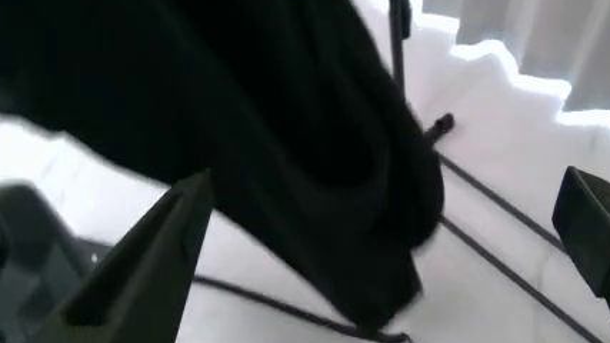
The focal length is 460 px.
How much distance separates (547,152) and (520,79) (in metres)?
0.262

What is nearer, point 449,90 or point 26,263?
point 26,263

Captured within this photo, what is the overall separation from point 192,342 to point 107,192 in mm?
574

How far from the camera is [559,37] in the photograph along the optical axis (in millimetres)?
1231

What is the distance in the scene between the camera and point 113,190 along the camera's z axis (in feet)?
4.769

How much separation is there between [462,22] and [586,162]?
0.598m

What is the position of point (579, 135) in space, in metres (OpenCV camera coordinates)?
(0.763, -0.103, 1.213)

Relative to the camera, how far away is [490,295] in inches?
41.56

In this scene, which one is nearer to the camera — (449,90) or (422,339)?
(422,339)

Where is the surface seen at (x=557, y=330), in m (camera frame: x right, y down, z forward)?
(0.578, 0.364, 0.979)

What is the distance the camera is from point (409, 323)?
1.061 metres

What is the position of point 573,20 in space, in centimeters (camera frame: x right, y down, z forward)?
(71.0, -40.0, 116.5)

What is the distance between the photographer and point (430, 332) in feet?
3.422

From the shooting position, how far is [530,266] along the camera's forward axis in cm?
106.7

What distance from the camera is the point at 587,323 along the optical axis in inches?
38.22

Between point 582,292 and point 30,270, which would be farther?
point 582,292

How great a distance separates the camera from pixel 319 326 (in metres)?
1.080

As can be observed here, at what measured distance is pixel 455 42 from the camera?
147.1 centimetres

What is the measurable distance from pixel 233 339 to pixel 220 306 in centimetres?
9.4

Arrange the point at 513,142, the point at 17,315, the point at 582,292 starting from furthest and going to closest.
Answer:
the point at 513,142
the point at 582,292
the point at 17,315

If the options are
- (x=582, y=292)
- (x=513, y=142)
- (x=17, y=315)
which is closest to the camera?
(x=17, y=315)

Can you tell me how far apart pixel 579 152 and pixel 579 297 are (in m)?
0.410

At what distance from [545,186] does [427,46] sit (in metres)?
0.597
